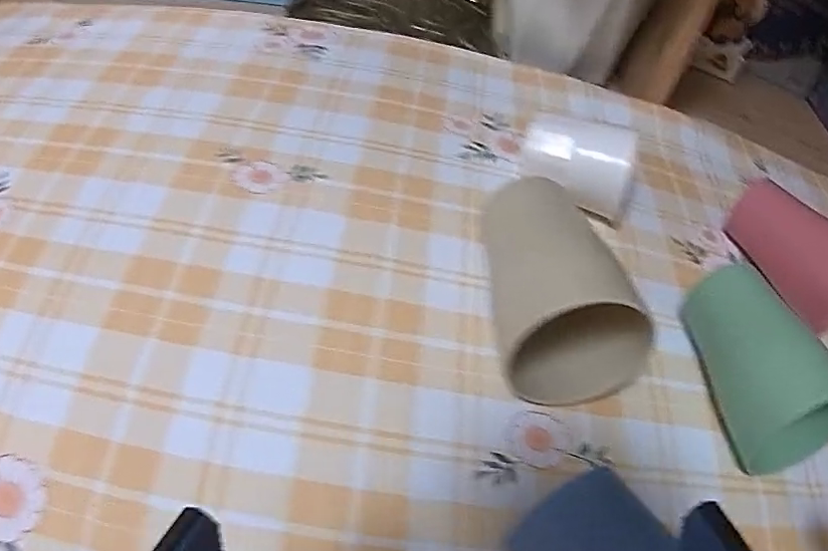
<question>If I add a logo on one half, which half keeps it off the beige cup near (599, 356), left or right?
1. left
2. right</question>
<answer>1.</answer>
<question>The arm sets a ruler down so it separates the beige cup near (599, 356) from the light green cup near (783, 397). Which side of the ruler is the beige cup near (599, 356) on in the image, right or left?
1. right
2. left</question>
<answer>2.</answer>
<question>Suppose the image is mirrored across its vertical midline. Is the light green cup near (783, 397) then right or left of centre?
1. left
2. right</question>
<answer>1.</answer>
